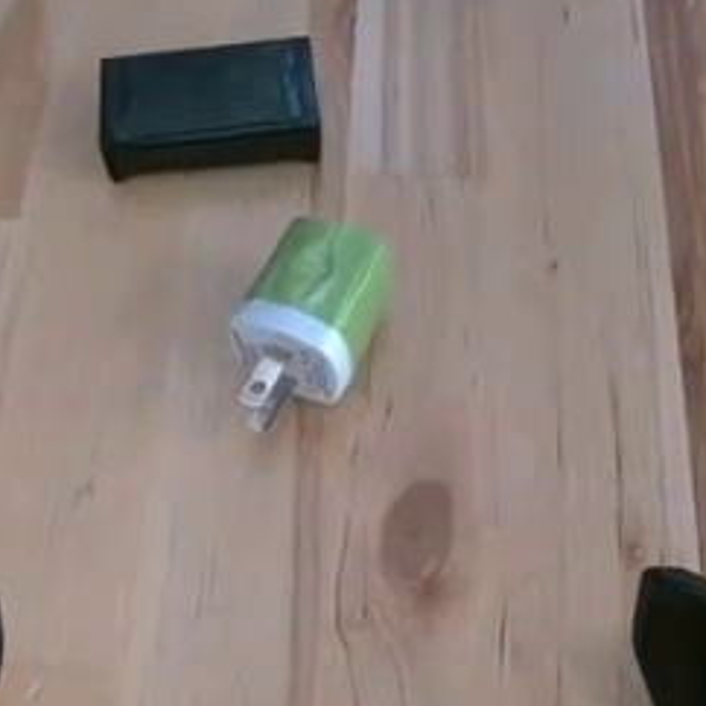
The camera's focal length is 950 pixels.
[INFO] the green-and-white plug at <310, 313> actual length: 0.05 metres
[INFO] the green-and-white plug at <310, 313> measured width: 0.03 metres
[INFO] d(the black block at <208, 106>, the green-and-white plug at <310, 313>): 0.08 metres
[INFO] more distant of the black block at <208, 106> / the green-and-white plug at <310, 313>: The black block
